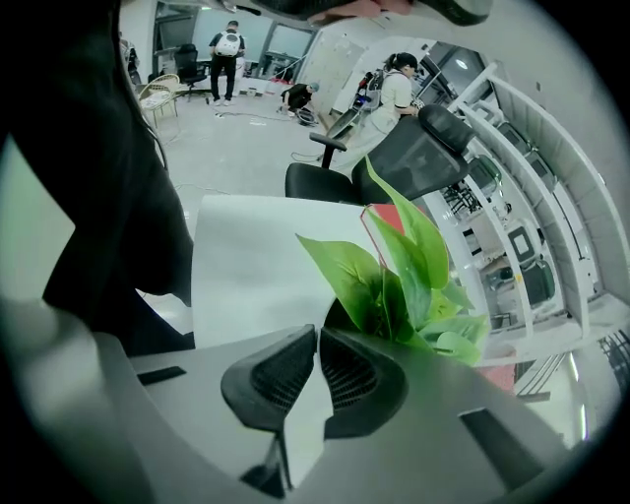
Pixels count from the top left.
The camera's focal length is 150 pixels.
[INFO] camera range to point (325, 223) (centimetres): 29.7
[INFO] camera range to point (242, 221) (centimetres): 23.1
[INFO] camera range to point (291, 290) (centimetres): 21.7
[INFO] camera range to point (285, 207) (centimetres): 27.6
